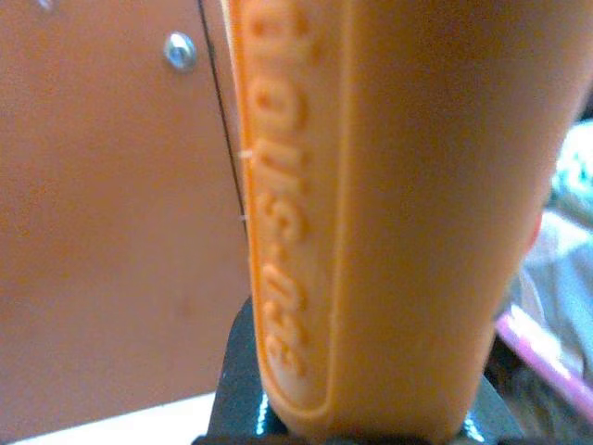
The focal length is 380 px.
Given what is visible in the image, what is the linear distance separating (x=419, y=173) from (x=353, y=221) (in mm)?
10

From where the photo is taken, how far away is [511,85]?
0.134 ft

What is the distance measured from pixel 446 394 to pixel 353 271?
1.09 inches

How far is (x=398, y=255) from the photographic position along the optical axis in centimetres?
5.0

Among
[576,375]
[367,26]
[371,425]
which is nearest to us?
[367,26]

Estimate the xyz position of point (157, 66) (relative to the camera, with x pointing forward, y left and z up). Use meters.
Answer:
(0.673, 0.257, 0.280)

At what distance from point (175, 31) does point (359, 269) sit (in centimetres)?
72.9

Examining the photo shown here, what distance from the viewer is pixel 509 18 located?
3.8 cm

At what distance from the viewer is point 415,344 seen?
5.5 cm

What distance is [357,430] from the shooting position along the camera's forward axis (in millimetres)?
63

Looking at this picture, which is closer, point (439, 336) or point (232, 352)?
point (439, 336)

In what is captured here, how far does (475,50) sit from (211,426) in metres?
0.067

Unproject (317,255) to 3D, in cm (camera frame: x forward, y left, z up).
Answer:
(5.4, -0.2, -0.5)

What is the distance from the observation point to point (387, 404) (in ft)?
0.198

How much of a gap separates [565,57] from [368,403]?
0.178ft

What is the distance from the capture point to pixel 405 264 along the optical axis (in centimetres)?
5.0

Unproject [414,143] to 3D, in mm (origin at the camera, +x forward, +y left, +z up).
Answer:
(43, -13, 9)

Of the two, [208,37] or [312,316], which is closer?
[312,316]

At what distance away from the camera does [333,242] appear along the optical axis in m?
0.052

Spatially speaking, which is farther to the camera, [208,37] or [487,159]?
[208,37]

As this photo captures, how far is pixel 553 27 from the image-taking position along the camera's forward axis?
0.127 ft

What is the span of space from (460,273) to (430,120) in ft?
0.071

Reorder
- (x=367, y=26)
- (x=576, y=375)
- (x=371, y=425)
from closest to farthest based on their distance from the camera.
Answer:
(x=367, y=26) → (x=371, y=425) → (x=576, y=375)
